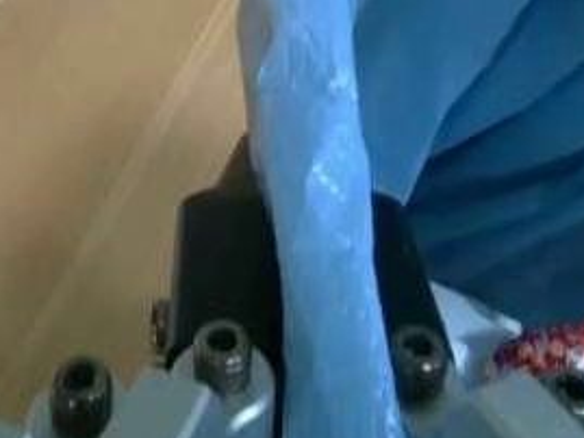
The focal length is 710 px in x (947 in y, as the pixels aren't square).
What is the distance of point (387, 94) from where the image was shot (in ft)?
0.61

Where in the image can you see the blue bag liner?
(346, 304)

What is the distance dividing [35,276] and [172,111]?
13.2cm

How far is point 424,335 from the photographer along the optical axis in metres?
0.10

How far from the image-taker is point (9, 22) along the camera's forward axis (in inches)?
19.58

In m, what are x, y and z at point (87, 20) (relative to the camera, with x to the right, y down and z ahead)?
(-0.155, -0.112, 0.513)

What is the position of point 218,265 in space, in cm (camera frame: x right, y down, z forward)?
(-1.1, 0.5, 10.3)

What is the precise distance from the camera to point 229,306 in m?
0.10

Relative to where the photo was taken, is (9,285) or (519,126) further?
(9,285)

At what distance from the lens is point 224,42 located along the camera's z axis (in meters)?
0.53

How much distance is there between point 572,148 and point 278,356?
0.14m

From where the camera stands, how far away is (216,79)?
518 millimetres

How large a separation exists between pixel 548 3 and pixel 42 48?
1.299 ft

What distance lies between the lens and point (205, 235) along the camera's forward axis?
0.11 metres

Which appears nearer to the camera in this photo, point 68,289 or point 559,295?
point 559,295

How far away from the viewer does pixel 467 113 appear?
211mm

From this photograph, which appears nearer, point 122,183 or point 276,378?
point 276,378
